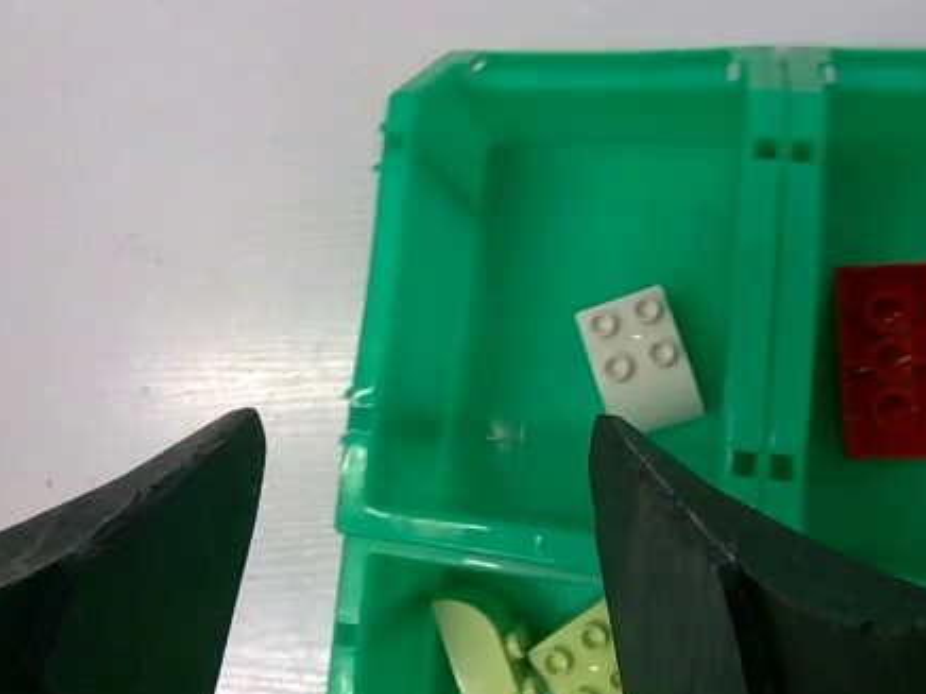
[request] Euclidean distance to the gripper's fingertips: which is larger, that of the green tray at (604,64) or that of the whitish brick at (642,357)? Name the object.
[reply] green tray
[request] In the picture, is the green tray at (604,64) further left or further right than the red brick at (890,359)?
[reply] left
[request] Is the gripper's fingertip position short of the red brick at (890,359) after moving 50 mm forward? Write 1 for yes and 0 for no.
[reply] 1
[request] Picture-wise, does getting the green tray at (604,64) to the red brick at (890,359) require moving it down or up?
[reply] down
